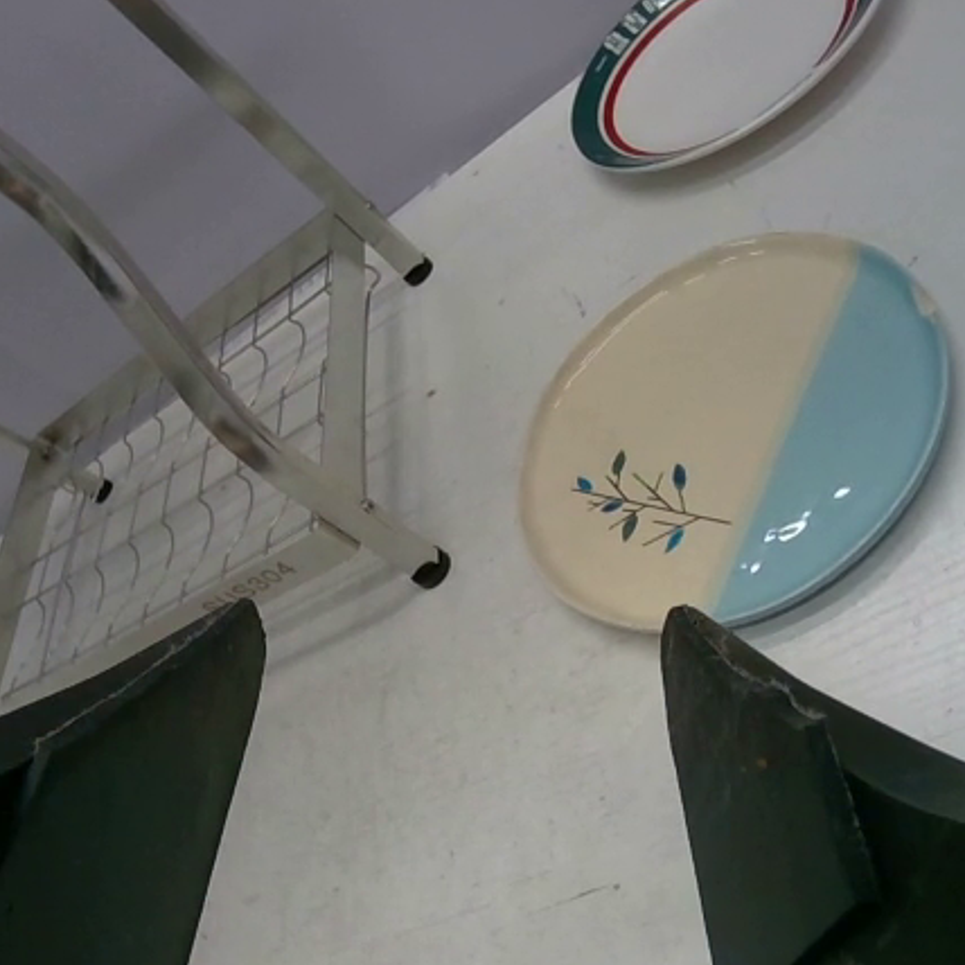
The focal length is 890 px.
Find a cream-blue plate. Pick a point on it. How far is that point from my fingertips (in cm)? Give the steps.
Where the fingertips would meet: at (459, 628), depth ≈ 14.9 cm
Cream-blue plate: at (745, 427), depth ≈ 39.0 cm
Ahead = object depth - fingertip depth = 39.0 - 14.9 = 24.1 cm
Right of the fingertips ≈ 11.6 cm
Down from the fingertips ≈ -6.2 cm
Total distance = √(ahead² + right² + down²) = √(24.1² + 11.6² + (-6.2)²) = 27.5 cm
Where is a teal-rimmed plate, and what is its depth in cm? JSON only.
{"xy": [722, 55], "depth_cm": 52.6}
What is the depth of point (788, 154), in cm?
46.4
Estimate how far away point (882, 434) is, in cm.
34.5
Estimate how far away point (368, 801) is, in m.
0.437
